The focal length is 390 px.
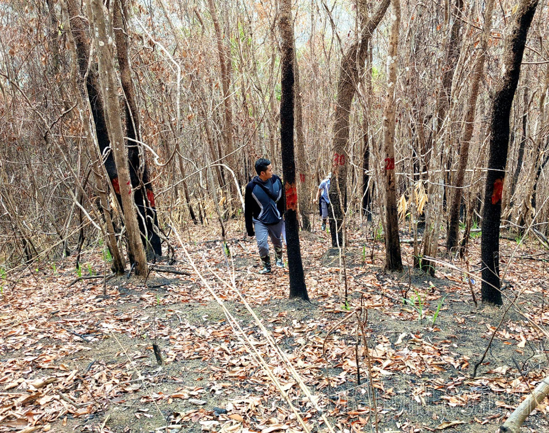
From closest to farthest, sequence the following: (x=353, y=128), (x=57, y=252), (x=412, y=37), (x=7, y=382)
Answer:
(x=7, y=382) < (x=412, y=37) < (x=57, y=252) < (x=353, y=128)

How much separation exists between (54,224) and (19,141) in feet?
7.09

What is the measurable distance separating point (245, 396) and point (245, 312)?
2043 mm

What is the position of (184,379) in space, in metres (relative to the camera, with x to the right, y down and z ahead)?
(-0.98, 1.76, 4.16)

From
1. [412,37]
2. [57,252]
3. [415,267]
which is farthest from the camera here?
[57,252]

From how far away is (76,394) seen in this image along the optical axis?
12.5ft

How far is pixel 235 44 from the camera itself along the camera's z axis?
1140 cm

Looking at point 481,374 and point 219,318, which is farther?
point 219,318

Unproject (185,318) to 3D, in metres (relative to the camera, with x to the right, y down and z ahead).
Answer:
(-1.29, 1.49, 5.61)

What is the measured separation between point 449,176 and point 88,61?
9086 millimetres

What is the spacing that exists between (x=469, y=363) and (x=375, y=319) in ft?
4.35

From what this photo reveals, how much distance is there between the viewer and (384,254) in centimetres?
792

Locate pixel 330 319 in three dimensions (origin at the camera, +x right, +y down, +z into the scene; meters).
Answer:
(0.78, 1.43, 5.35)

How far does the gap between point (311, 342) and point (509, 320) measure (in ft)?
8.90

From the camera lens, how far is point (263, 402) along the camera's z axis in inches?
148

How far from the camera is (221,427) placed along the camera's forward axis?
11.2 feet

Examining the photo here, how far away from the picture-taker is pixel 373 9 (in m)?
7.45

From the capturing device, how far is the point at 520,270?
25.4ft

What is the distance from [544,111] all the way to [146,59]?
389 inches

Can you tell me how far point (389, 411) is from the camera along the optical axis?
3561 mm

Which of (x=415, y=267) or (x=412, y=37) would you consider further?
(x=412, y=37)

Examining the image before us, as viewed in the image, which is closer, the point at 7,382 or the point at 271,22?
the point at 7,382

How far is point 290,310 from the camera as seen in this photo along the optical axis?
5570 mm
